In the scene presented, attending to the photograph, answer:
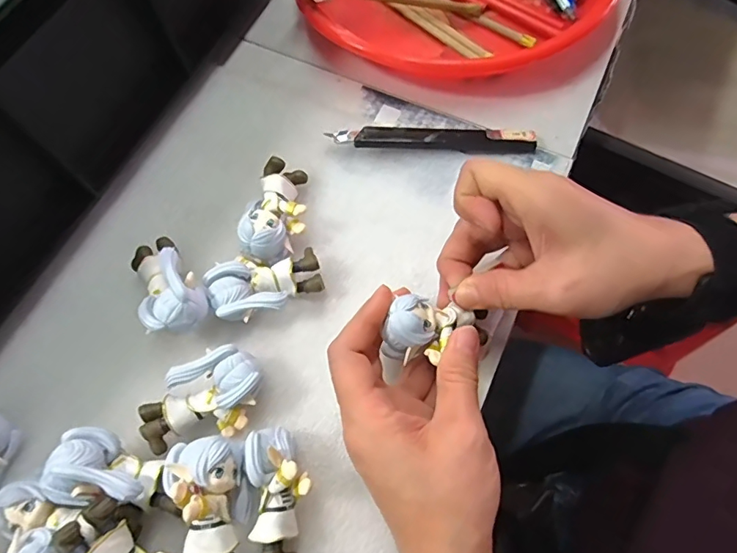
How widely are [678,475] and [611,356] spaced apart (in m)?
0.094

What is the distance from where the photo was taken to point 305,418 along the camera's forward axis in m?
0.267

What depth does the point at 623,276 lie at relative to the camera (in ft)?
0.686

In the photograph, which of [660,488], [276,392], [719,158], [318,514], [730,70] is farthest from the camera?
[730,70]

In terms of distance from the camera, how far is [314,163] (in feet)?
1.075

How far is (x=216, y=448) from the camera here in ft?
0.760

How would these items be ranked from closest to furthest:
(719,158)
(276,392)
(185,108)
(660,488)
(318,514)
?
(318,514)
(276,392)
(660,488)
(185,108)
(719,158)

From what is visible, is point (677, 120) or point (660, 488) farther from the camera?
point (677, 120)

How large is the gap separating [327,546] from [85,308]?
19.7 cm

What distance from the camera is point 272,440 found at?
24.1 centimetres

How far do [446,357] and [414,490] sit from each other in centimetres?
6.2

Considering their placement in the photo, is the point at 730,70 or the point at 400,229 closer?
the point at 400,229

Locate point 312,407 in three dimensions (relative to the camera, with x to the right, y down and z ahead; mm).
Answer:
(-30, 71, 269)

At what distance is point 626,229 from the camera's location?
0.707 ft

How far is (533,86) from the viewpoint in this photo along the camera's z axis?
1.136 feet

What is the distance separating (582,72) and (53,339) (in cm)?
39.1

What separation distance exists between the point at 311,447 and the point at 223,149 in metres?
0.200

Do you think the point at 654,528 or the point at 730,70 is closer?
the point at 654,528

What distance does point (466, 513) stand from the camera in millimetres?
195

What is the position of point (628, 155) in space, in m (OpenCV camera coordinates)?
(0.272, -0.126, 0.493)

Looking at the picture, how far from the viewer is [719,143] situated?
630 mm

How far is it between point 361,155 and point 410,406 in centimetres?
16.9

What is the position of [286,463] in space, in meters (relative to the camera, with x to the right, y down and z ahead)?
(-0.038, 0.087, 0.230)
